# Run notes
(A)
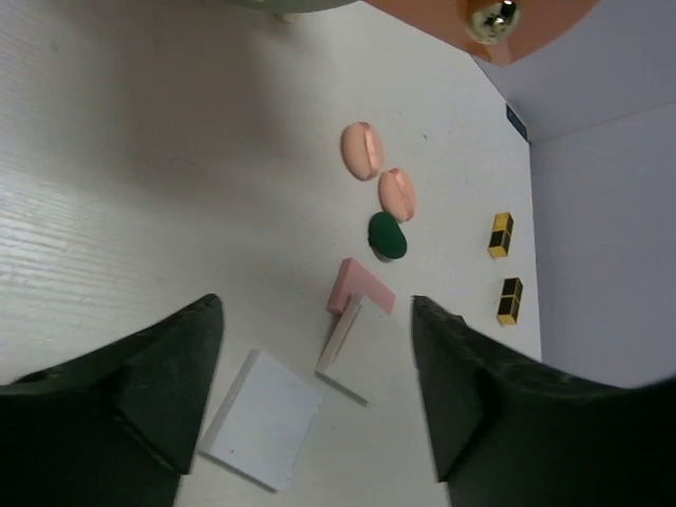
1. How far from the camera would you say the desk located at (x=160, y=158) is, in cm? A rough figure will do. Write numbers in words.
Twenty-seven centimetres
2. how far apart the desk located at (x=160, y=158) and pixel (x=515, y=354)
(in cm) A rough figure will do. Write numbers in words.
Twenty-five centimetres
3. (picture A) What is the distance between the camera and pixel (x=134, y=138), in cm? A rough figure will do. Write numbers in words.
Twenty-six centimetres
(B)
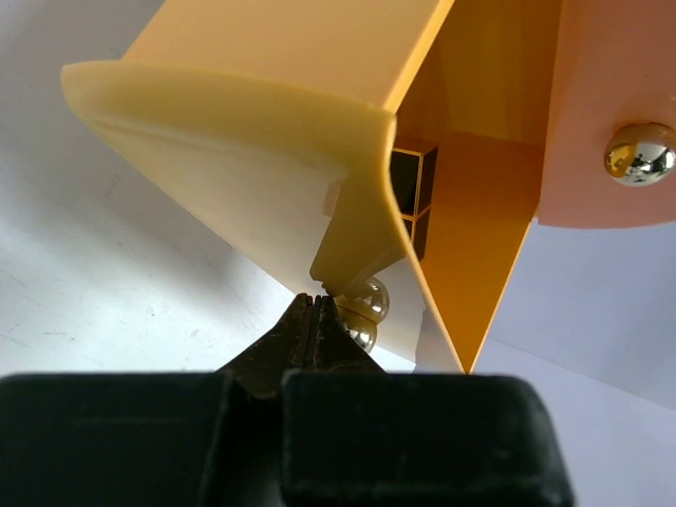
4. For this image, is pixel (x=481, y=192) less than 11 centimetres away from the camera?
No
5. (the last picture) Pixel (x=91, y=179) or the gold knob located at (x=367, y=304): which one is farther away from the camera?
Pixel (x=91, y=179)
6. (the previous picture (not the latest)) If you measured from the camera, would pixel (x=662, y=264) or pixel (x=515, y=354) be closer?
Pixel (x=515, y=354)
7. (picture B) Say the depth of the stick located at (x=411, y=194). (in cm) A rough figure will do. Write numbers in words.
Twenty-two centimetres
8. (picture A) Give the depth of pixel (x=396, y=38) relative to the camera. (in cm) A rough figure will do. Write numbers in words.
Fifty-one centimetres
